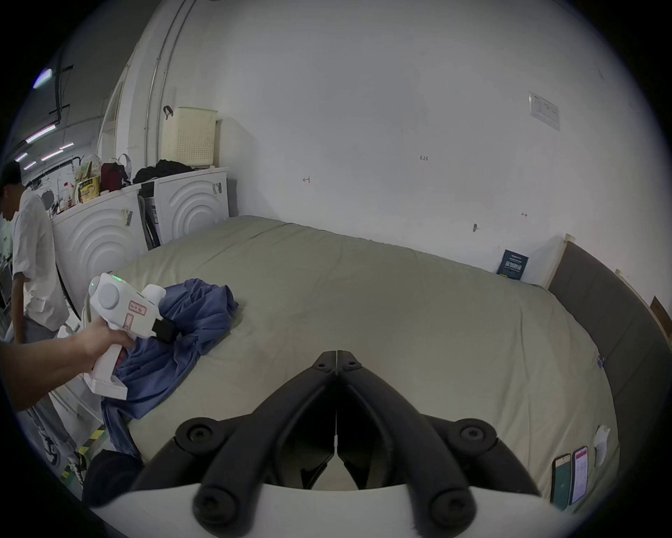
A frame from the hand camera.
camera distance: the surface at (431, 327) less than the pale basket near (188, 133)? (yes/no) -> Yes
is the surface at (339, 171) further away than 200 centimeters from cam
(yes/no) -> No
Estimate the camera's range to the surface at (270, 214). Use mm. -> Roughly 1295 millimeters
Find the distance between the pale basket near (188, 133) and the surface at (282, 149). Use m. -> Roughly 0.725 meters
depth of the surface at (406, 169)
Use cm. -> Roughly 86.9 centimeters
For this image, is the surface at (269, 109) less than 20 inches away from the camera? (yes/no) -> No
